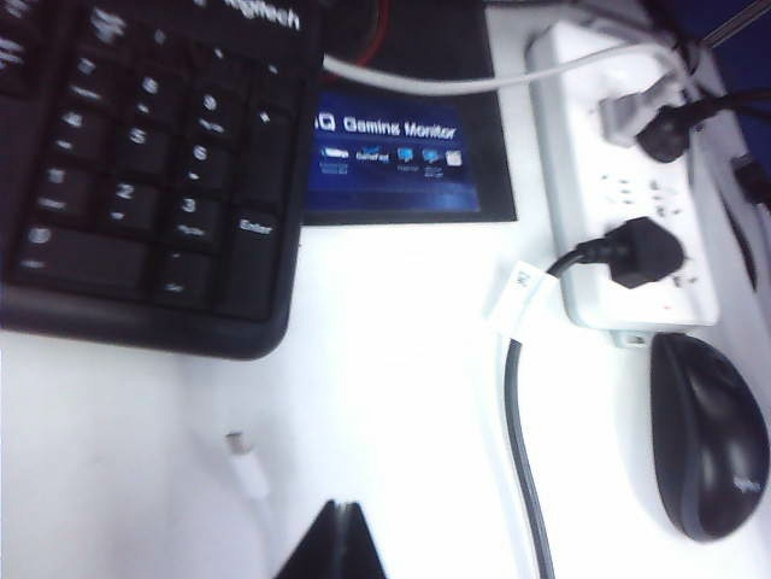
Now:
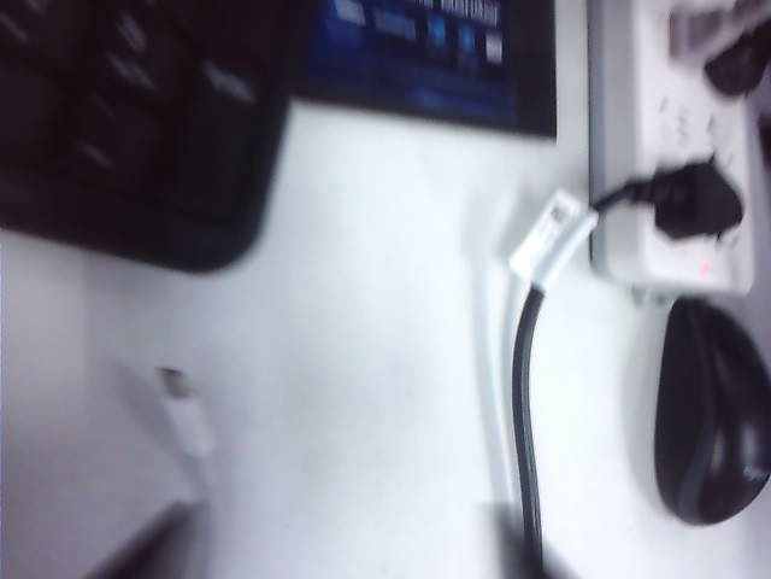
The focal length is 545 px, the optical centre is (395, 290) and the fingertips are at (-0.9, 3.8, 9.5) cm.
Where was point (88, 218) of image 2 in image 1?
[170, 330]
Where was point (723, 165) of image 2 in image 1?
[666, 219]
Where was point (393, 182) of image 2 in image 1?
[386, 271]
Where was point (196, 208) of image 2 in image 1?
[243, 313]
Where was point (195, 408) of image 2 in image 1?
[253, 461]
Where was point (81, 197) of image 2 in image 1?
[165, 316]
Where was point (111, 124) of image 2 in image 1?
[180, 265]
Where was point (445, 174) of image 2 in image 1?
[428, 258]
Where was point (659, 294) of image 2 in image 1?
[634, 334]
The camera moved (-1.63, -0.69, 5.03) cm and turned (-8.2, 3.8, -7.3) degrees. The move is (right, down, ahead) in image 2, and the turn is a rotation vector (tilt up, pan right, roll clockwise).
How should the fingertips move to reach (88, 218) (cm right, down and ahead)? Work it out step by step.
Match in image 1: (170, 330)
Lens distortion: small
Without the rotation = (170, 330) rotated by (8.2, -3.8, 7.3) degrees = (127, 220)
Disparity in x = 127 - 88 = 39 px
Pixels from centre = 127 - 395 = -268 px
Depth = (focal length * move right - pixels from centre * move ahead) / disparity = (545 * (-1.63) - (-268) * 5.03) / 39 = (-888.35 - (-1348.04)) / 39 = 459.69 / 39 = 11.8 cm
Right of the camera = (x - centre x) * depth / focal length = (88 - 395) * 11.8 / 545 = -6.6 cm
Down from the camera = (y - centre y) * depth / focal length = (218 - 290) * 11.8 / 545 = -1.6 cm
Offset = (right, down, depth) - fingertips = (-6.6, -1.6, 11.8) - (-0.9, 3.8, 9.5) = (-5.7, -5.4, 2.3) cm
Between the fingers? no
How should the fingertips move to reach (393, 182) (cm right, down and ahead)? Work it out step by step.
Match in image 1: (386, 271)
Lens distortion: small
Without the rotation = (386, 271) rotated by (8.2, -3.8, 7.3) degrees = (357, 189)
Disparity in x = 357 - 393 = -36 px
Pixels from centre = 357 - 395 = -38 px
Depth = (focal length * move right - pixels from centre * move ahead) / disparity = (545 * (-1.63) - (-38) * 5.03) / (-36) = (-888.35 - (-191.14)) / (-36) = -697.21 / (-36) = 19.4 cm
Right of the camera = (x - centre x) * depth / focal length = (393 - 395) * 19.4 / 545 = -0.1 cm
Down from the camera = (y - centre y) * depth / focal length = (182 - 290) * 19.4 / 545 = -3.8 cm
Offset = (right, down, depth) - fingertips = (-0.1, -3.8, 19.4) - (-0.9, 3.8, 9.5) = (0.8, -7.6, 9.9) cm
Between the fingers? no
